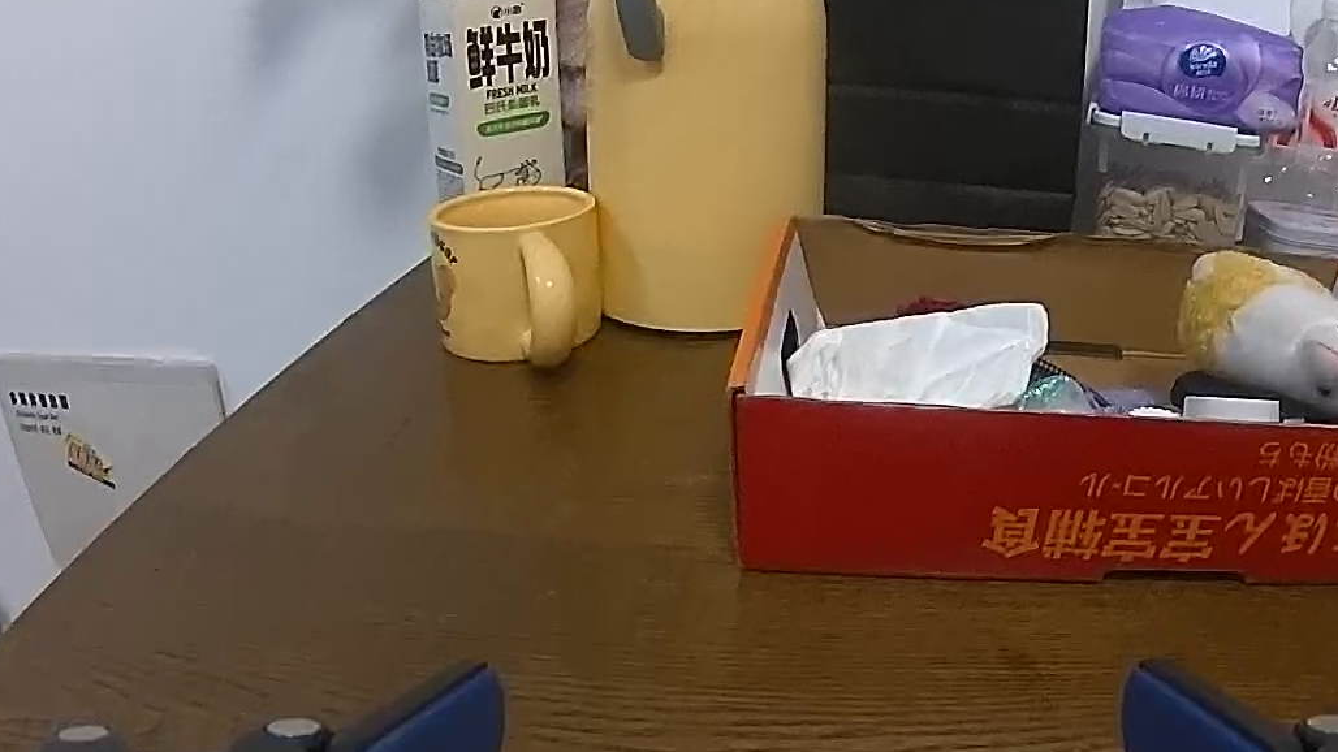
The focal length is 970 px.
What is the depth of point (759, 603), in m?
0.33
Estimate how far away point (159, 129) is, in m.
0.77
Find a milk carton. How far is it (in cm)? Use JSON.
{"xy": [488, 78], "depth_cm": 55.9}
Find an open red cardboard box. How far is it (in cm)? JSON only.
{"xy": [1134, 502], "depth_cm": 31.9}
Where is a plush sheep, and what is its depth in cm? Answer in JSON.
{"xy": [1316, 345], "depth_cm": 34.9}
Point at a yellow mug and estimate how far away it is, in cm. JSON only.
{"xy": [514, 267], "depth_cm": 47.6}
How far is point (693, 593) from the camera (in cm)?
33.2
